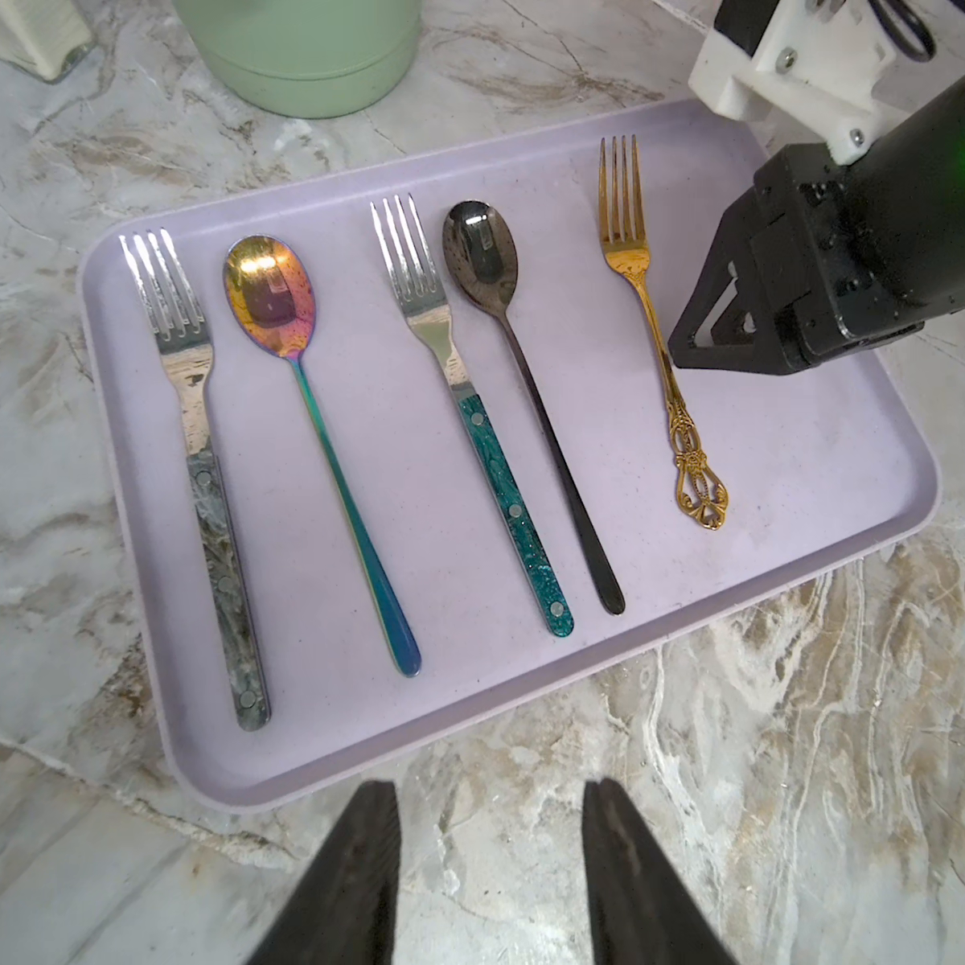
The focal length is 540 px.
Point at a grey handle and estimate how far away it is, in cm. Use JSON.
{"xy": [242, 654], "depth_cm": 22.3}
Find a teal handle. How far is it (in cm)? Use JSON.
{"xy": [515, 514], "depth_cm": 25.0}
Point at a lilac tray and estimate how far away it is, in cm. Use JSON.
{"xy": [821, 457], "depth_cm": 28.3}
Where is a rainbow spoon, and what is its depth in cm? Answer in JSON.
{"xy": [268, 286], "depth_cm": 25.5}
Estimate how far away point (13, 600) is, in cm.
22.8
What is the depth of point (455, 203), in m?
0.30
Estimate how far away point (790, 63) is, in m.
0.21
